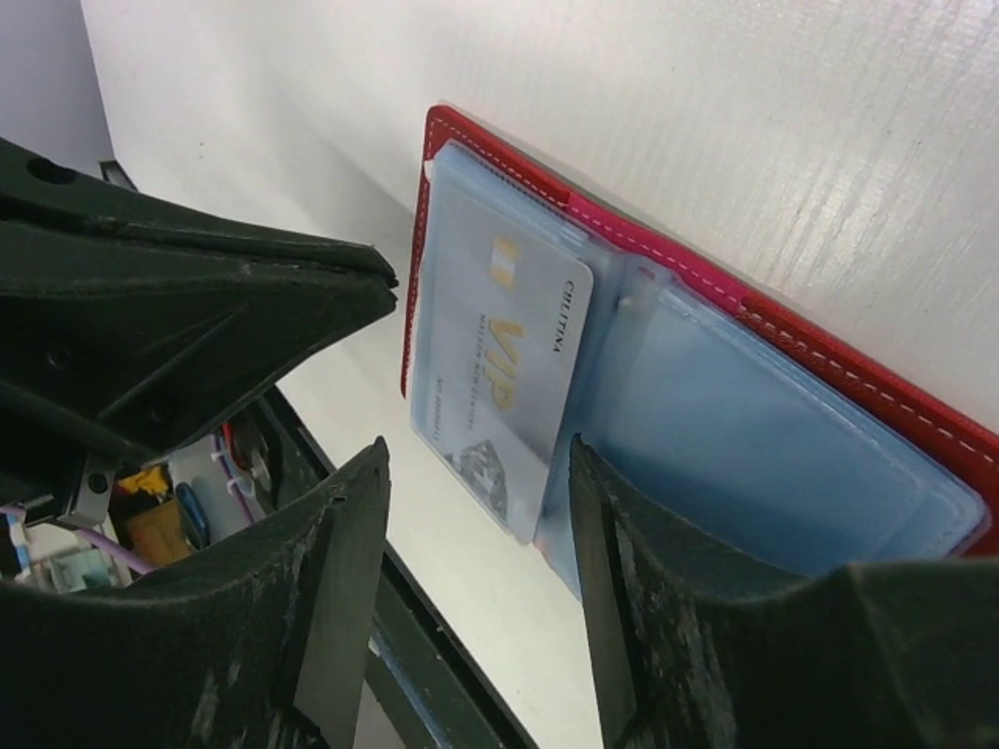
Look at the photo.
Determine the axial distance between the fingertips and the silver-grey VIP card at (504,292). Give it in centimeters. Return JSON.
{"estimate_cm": 3}
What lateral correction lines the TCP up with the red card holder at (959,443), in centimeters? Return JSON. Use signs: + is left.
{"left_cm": -7}
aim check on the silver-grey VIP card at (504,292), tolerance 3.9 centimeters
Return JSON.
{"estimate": true}
